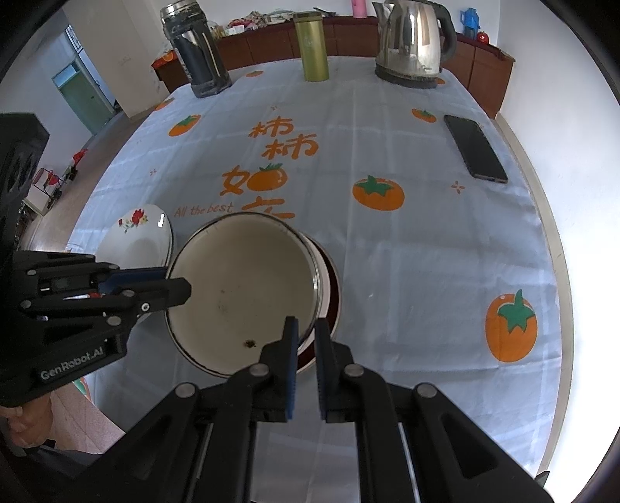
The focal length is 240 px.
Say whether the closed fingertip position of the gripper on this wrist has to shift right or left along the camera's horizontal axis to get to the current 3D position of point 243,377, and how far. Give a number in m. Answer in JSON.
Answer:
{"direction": "left", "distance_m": 0.022}

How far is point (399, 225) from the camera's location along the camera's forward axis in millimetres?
250

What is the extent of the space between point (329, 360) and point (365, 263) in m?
0.165

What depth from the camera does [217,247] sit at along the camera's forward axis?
0.170m

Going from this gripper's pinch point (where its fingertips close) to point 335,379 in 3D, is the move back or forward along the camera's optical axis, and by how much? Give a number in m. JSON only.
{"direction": "back", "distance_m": 0.052}

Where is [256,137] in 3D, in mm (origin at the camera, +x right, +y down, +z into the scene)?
(-80, -220, 361)

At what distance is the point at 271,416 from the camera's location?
6.7 cm

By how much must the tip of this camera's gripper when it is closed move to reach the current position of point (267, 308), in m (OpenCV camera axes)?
(-0.028, -0.004, 0.048)

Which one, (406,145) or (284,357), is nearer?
(284,357)

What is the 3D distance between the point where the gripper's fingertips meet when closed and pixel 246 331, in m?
0.066

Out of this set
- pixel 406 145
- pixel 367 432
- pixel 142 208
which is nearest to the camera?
pixel 367 432

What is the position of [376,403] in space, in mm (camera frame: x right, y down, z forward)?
(23, 43, 62)

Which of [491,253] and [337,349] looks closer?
[337,349]

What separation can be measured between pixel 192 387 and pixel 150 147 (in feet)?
1.982

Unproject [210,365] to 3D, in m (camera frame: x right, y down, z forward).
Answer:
(-0.062, 0.067, 0.140)

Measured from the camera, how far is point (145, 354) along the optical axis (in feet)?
0.772

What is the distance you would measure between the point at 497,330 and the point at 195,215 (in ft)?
1.331

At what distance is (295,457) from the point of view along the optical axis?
0.171m

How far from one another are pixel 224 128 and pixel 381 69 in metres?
0.393

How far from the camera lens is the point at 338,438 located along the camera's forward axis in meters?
0.174

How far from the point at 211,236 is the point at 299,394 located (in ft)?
0.517

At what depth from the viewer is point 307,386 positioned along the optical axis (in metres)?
0.199

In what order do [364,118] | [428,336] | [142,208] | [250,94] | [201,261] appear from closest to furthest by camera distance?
[201,261]
[428,336]
[142,208]
[364,118]
[250,94]

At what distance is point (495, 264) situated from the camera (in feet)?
0.690

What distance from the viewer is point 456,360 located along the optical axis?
0.599ft

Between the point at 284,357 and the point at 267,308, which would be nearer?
the point at 284,357

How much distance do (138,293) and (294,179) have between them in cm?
24.6
